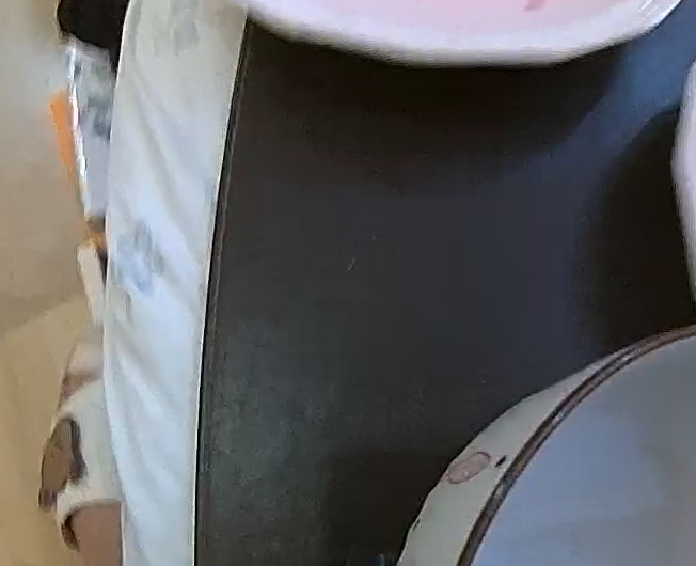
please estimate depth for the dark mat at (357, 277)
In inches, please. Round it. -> 8 in
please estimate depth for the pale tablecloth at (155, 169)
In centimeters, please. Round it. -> 21 cm
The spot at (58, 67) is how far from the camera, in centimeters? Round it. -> 76 cm
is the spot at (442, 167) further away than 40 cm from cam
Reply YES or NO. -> NO
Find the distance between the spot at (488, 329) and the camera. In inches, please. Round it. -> 7 in
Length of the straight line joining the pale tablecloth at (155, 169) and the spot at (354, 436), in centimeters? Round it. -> 11 cm
